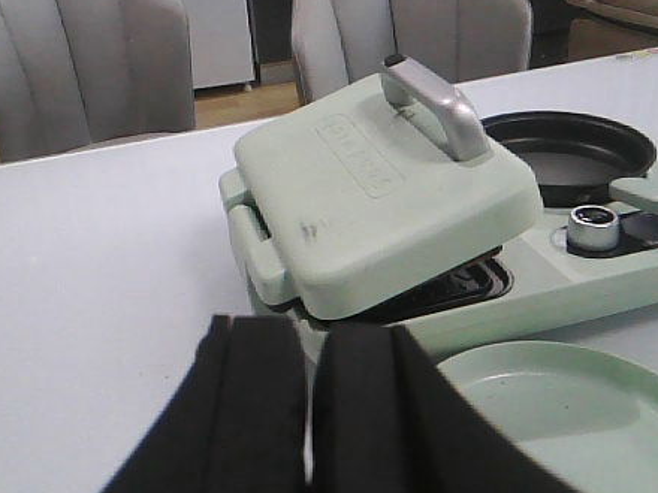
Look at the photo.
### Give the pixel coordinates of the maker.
(437, 218)

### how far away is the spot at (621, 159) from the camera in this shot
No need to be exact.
Approximately 25 inches

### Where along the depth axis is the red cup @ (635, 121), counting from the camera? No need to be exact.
Not in the image

